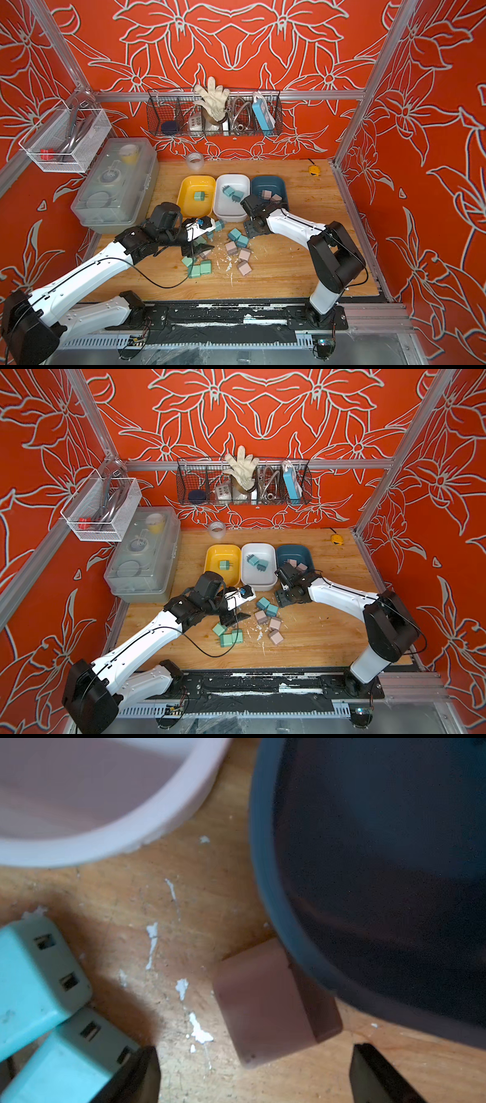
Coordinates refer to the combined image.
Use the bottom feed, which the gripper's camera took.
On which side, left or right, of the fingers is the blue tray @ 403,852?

Right

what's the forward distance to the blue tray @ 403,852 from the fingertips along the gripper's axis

~6.9 centimeters

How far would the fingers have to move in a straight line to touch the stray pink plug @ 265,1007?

~1.9 centimeters

